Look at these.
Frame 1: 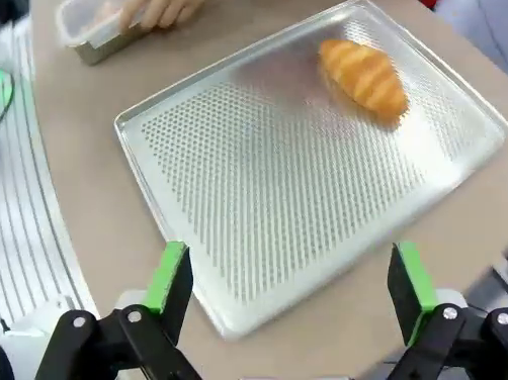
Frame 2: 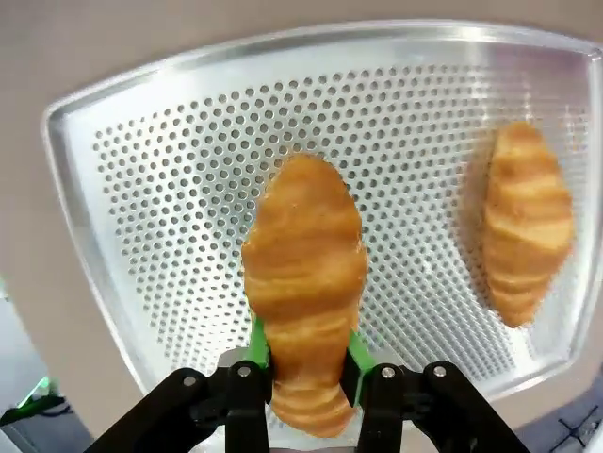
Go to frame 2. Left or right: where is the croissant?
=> right
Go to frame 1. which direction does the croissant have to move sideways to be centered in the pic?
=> left
